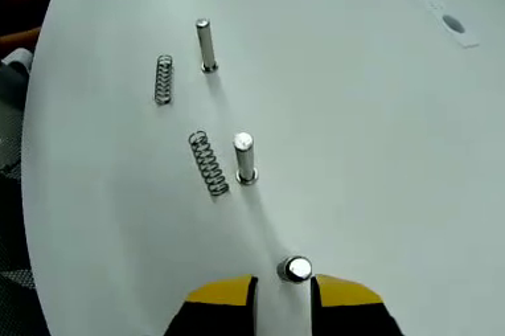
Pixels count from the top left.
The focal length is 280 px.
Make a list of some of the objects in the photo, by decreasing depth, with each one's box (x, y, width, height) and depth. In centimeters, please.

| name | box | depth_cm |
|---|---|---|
| metal coil spring | [153, 54, 20, 52] | 24.8 |
| metal coil spring | [189, 131, 40, 66] | 21.4 |
| silver metal pin | [196, 19, 22, 54] | 20.7 |
| silver metal pin | [233, 132, 25, 53] | 16.3 |

